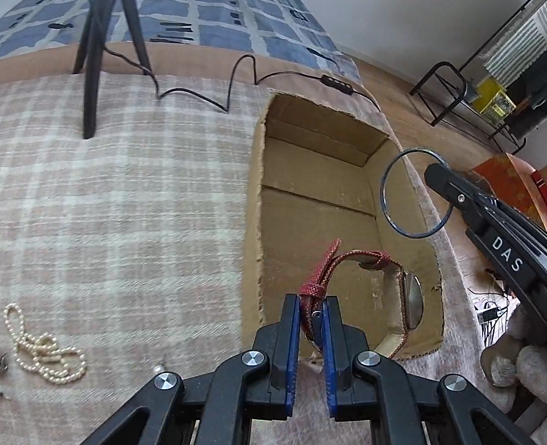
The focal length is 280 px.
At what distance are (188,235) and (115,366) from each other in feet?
0.405

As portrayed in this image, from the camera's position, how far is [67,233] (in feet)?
0.622

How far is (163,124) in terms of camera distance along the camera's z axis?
0.928ft

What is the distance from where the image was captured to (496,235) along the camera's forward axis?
0.101 m

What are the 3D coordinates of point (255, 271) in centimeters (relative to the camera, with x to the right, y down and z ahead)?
(-1.1, 3.0, 17.2)

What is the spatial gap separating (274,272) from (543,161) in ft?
10.668

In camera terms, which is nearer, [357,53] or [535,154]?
[357,53]

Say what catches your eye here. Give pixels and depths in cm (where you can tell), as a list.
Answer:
- open box (258, 200): 19.8 cm
- watch (392, 291)
- thin blue bangle (413, 193)
- cloth (80, 218): 20.0 cm

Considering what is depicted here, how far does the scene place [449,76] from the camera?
1.520 meters

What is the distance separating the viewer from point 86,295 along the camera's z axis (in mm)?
175

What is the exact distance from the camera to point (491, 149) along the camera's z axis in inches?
80.42

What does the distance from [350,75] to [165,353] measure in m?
0.646

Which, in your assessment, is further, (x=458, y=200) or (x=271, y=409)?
(x=458, y=200)

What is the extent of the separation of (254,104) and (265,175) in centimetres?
12.8

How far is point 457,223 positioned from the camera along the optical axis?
104.9 centimetres

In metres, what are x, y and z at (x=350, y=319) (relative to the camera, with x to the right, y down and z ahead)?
(0.068, 0.088, 0.238)

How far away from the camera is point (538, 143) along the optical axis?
1843 mm

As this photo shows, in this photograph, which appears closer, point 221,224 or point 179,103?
point 221,224
